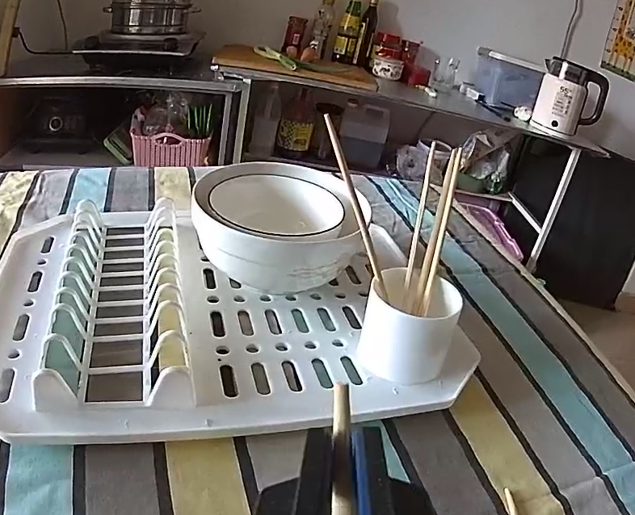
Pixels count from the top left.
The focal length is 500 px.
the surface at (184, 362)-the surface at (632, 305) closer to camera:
The surface at (184, 362).
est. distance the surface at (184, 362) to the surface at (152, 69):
112cm.
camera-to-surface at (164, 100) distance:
130cm.
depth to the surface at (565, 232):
182cm.
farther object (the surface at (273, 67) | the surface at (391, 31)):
The surface at (391, 31).
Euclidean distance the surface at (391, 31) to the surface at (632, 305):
163cm.
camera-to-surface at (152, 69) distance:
120cm.
